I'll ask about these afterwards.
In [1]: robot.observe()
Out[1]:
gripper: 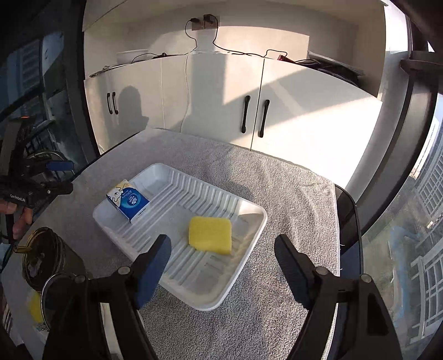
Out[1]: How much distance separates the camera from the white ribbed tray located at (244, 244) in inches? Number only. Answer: 10.3
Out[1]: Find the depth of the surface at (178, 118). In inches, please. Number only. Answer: 24.3
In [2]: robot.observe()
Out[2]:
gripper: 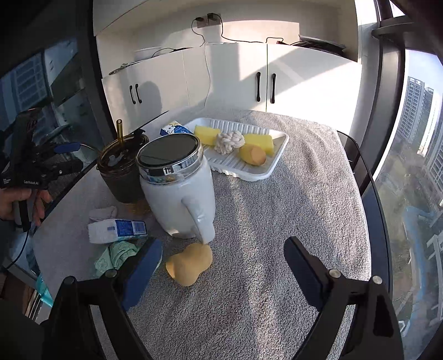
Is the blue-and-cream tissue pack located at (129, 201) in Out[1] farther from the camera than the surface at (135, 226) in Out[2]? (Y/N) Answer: Y
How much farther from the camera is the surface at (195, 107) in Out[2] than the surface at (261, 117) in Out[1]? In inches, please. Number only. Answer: 6.7
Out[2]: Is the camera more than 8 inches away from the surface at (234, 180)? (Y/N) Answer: Y
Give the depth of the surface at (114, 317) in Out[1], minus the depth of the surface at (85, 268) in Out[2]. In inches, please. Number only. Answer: -5.7
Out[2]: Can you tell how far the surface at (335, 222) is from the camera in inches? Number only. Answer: 8.9
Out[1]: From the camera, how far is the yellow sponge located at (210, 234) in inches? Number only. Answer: 9.8
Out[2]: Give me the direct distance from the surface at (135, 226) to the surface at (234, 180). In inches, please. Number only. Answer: 7.4
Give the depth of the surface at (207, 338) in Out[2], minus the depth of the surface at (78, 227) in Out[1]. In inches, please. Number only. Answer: -4.7
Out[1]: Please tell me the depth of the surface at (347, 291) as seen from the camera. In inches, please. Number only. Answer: 2.1
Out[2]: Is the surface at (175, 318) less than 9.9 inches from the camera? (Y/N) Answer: Y
